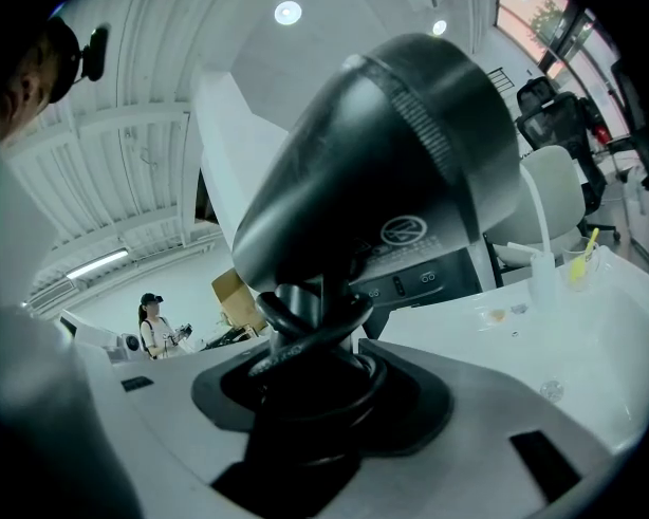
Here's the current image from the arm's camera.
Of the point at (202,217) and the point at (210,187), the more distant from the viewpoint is the point at (202,217).
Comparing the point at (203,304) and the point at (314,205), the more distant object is the point at (203,304).
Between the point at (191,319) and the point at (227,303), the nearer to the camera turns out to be the point at (227,303).
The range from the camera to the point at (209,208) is 2.6 meters.
